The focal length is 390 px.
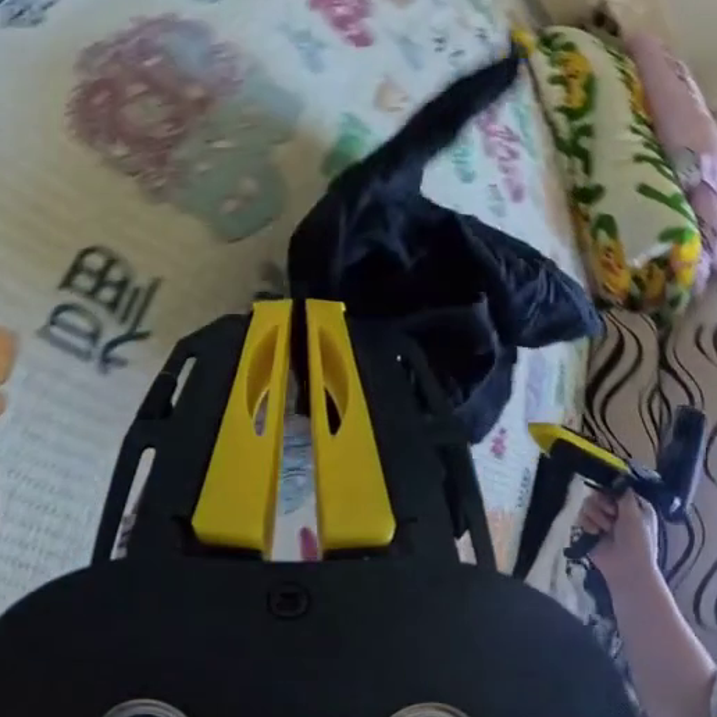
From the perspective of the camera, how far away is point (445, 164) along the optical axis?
47.0 cm

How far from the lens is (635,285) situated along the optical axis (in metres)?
1.111

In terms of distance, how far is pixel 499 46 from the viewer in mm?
766

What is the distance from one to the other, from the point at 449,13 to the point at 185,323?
2.660 ft

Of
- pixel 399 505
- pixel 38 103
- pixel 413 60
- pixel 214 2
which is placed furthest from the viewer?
pixel 413 60

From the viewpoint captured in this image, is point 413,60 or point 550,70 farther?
point 550,70

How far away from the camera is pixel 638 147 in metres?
0.875

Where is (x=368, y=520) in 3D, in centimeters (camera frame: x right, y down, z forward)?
(0.2, 2.9, 6.9)

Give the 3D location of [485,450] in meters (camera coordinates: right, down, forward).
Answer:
(0.182, 0.134, 0.547)

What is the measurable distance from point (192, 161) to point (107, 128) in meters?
0.067

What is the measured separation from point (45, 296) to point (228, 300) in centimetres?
12.4

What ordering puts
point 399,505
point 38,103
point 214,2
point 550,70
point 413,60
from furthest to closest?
1. point 550,70
2. point 413,60
3. point 214,2
4. point 38,103
5. point 399,505

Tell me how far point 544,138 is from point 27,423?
3.931 ft

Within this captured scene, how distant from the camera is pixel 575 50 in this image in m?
0.922

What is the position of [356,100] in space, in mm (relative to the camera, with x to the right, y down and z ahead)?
(5, -275, 363)

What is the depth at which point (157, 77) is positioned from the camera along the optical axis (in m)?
0.213

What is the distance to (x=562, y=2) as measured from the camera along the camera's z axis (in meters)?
1.159

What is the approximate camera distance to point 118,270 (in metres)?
0.209

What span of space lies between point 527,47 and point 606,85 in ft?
0.919

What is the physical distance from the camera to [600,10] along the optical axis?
3.603ft

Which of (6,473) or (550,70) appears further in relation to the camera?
(550,70)

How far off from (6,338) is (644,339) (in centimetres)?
137.3

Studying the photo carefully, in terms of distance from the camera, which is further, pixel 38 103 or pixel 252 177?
pixel 252 177
